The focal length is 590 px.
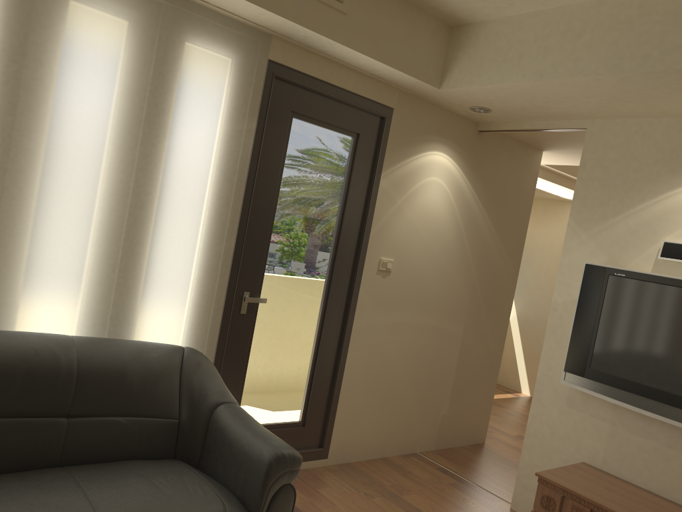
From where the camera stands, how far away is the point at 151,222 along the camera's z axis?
9.85ft

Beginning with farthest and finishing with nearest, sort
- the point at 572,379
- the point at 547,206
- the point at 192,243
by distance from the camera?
the point at 547,206
the point at 572,379
the point at 192,243

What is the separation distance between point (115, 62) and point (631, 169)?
2954 mm

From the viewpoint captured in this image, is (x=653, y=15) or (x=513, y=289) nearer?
(x=653, y=15)

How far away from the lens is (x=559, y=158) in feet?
17.4

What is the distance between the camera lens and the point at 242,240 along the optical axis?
3373 mm

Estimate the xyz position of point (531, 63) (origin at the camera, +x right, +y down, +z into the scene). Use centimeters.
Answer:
(105, -107, 328)

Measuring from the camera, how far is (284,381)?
12.4 ft

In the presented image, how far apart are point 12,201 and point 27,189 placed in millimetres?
82

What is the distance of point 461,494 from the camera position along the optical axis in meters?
4.00

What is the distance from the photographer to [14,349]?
2.39 metres

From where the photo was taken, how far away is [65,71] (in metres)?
2.65

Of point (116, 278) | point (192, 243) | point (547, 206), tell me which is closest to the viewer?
point (116, 278)

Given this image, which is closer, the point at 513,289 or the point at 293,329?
the point at 293,329

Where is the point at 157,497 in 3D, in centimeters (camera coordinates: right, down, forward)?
(-70, 92, 226)

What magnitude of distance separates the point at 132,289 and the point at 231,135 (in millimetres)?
970

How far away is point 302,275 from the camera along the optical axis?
12.3 ft

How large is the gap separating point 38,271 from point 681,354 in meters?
3.26

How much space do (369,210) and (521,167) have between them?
1717mm

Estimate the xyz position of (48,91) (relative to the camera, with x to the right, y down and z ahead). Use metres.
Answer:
(-1.30, -0.73, 2.62)

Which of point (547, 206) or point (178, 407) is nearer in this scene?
point (178, 407)

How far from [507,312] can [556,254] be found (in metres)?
2.64

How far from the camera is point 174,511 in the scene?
222cm
